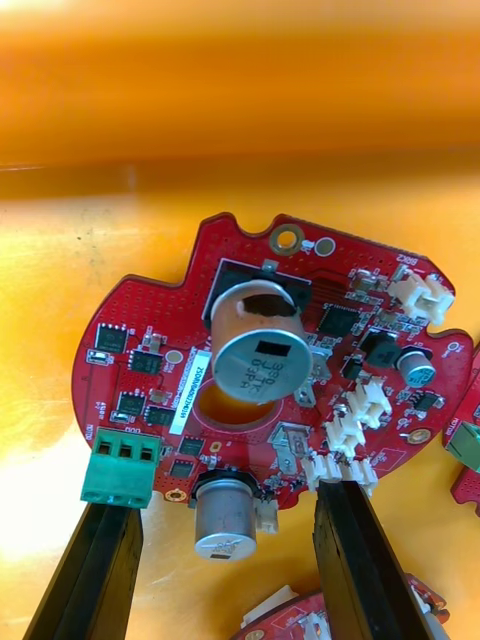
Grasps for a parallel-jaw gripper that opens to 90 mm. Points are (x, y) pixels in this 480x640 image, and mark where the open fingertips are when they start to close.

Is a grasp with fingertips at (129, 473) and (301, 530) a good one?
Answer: No

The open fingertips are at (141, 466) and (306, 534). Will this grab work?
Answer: No

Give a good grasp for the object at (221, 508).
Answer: [[198, 558], [273, 435]]

